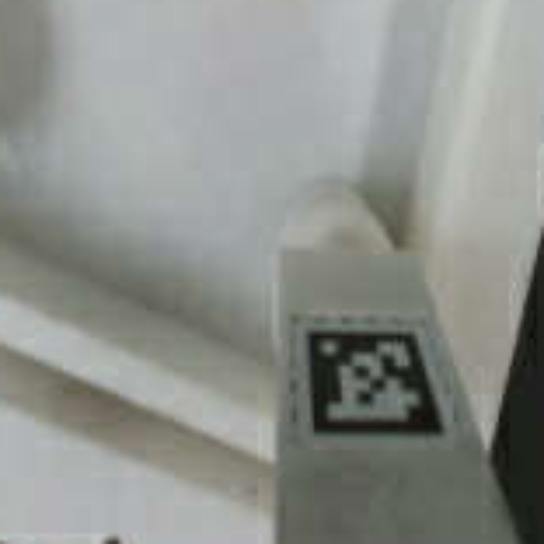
Operator: Which is the more distant of the spot at pixel (x=476, y=538) and the spot at pixel (x=531, y=109)?
Robot: the spot at pixel (x=531, y=109)
Operator: Work out how far the spot at pixel (x=95, y=326) is from the camera's viewpoint.
Robot: 0.142 meters
Operator: From this vantage point, how far off is the spot at pixel (x=357, y=413)?
Robot: 0.085 meters
Operator: need distance the spot at pixel (x=531, y=109) to the spot at pixel (x=176, y=350)
Robot: 0.097 meters
Operator: What's the as-the-crow-flies distance from the spot at pixel (x=357, y=413) to the spot at pixel (x=102, y=294)?
Robot: 0.093 meters
Operator: depth of the spot at pixel (x=176, y=350)
Robot: 0.148 meters
